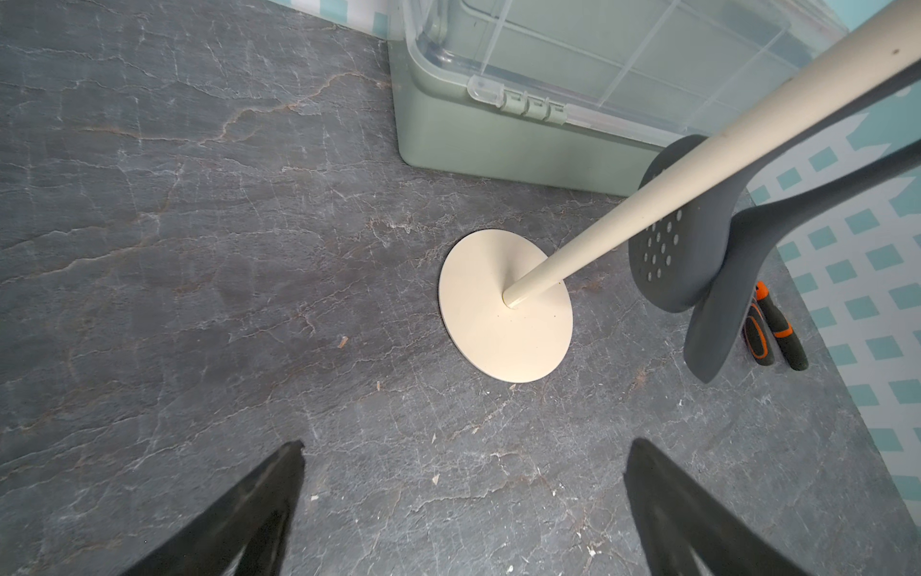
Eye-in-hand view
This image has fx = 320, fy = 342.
> how do i move the hand so it points straight at the pole at (794, 109), left/right and up/down
In the wrist camera view, aligning the jaws with the pole at (794, 109) takes a move of 4.6 in to the right and 3.4 in up.
> Would the hand remain short of the pole at (794, 109) following a 5 in forward move along its axis? (Y/N)
N.
